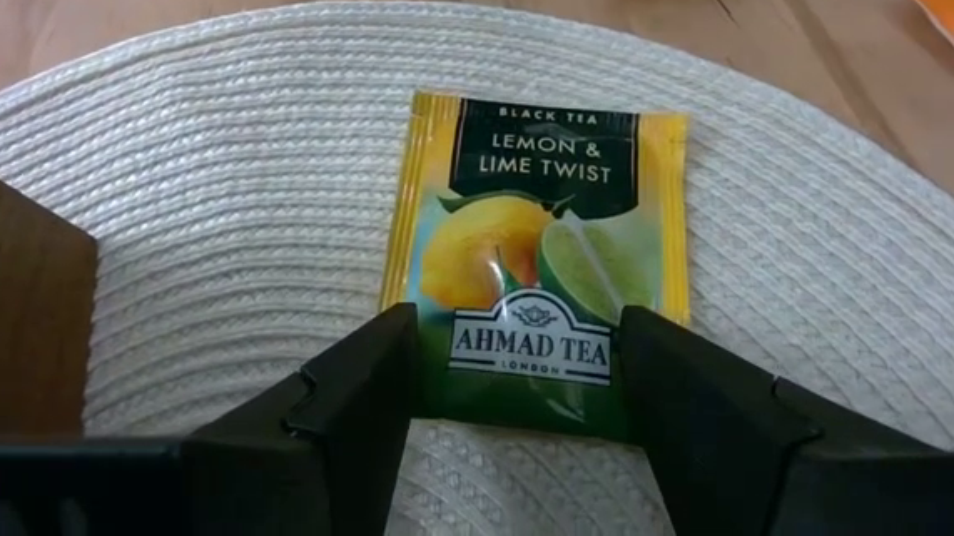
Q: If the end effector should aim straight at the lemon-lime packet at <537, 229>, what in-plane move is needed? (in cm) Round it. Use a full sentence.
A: Getting the TCP in line with the lemon-lime packet at <537, 229> takes 0 cm right and 2 cm up.
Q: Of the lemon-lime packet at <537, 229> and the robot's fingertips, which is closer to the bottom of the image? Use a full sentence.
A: The robot's fingertips are nearer the bottom of the image than the lemon-lime packet at <537, 229>.
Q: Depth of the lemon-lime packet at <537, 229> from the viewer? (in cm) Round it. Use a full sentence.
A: The distance from the camera to the lemon-lime packet at <537, 229> is 11 cm.
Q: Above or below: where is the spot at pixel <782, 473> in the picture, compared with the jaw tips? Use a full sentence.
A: The spot at pixel <782, 473> appears below the jaw tips in the picture.
